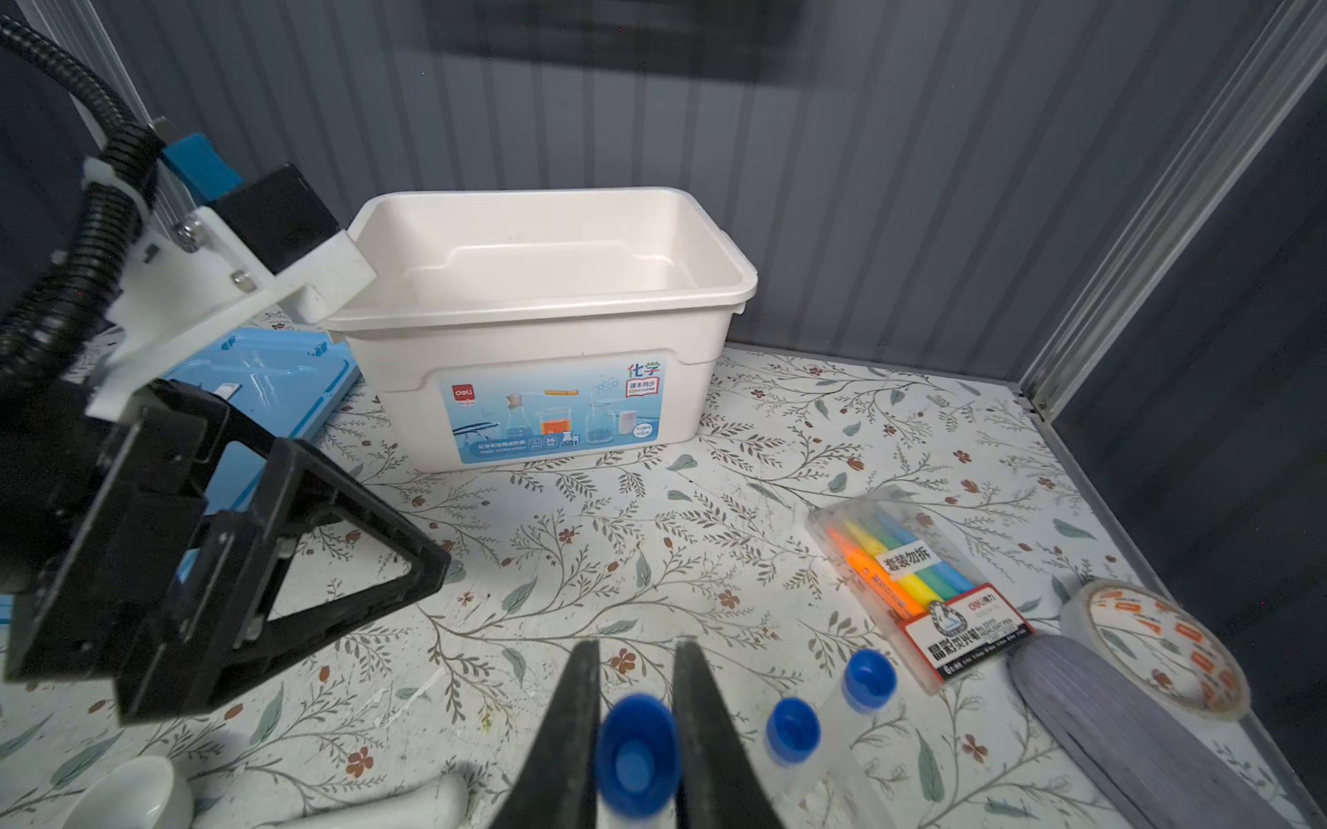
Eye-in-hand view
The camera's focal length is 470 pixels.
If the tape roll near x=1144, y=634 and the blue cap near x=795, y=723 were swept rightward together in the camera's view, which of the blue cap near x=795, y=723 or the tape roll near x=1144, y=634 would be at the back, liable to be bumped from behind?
the blue cap
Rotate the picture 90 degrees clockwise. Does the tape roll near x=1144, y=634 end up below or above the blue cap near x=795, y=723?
below
